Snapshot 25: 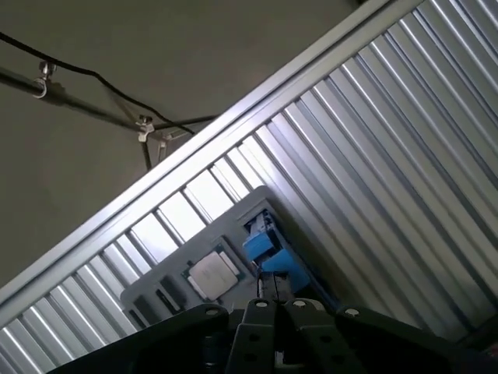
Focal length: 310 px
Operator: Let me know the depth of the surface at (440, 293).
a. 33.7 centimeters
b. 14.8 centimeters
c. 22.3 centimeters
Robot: a.
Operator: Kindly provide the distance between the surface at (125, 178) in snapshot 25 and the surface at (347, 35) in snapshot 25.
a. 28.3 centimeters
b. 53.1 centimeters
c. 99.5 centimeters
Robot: c.
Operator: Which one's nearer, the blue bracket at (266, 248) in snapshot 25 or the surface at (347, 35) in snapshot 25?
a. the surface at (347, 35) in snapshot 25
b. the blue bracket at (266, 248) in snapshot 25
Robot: b.
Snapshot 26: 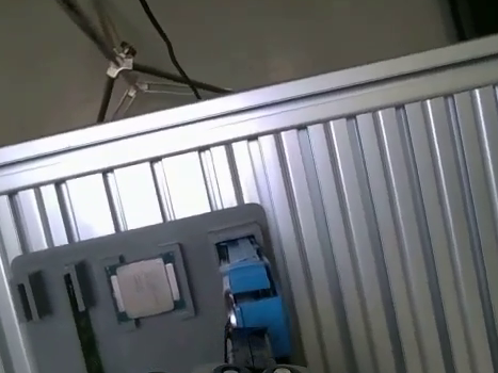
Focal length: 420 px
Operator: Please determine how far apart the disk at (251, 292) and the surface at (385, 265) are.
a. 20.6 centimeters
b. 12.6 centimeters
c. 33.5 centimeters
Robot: a.
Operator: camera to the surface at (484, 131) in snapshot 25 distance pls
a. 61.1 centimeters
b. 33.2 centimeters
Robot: b.
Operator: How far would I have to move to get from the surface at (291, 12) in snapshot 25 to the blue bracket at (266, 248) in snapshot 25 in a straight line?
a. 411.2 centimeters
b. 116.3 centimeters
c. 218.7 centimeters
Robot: b.
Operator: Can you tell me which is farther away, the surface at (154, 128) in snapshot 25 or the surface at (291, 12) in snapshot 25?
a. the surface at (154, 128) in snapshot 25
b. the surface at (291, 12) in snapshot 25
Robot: b.
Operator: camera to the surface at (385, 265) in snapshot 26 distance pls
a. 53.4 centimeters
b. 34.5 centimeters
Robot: b.
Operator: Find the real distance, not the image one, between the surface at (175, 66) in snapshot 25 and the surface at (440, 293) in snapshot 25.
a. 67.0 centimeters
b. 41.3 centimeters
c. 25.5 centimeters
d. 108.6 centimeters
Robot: d.
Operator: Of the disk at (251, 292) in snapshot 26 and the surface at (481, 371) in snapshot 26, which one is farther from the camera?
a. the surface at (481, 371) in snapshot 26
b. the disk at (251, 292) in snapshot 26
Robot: a.
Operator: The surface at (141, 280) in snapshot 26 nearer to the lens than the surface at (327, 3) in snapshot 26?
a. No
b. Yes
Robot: b.
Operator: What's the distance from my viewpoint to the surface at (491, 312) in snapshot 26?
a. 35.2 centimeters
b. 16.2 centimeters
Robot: a.
